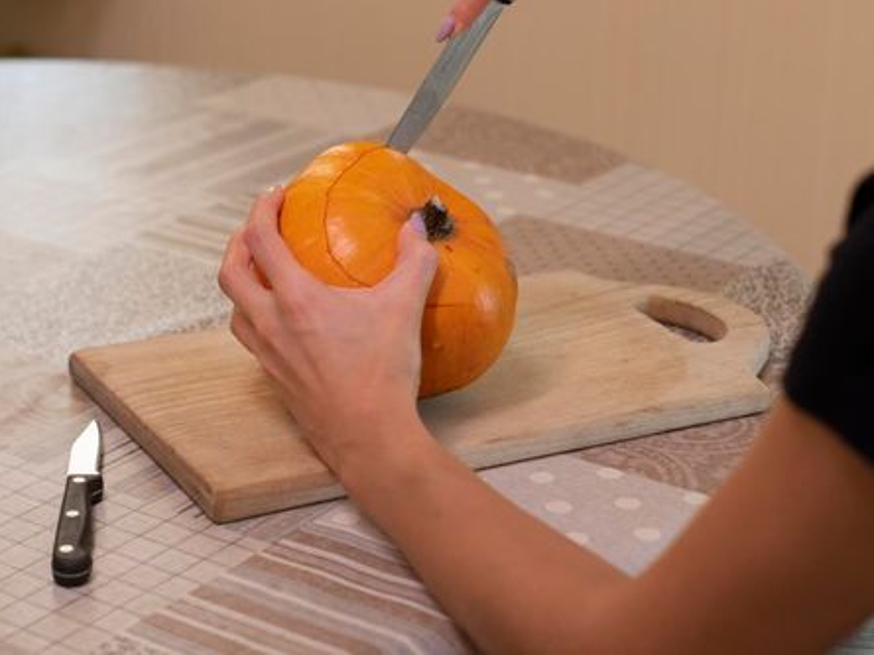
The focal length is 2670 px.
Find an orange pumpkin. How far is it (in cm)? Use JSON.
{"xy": [367, 250], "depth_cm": 172.7}
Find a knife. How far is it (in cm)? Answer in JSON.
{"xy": [77, 510], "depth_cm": 163.7}
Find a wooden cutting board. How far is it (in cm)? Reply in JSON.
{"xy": [491, 419], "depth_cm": 176.3}
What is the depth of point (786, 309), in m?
2.007
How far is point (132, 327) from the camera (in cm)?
196.3
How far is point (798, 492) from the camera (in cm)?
135.9
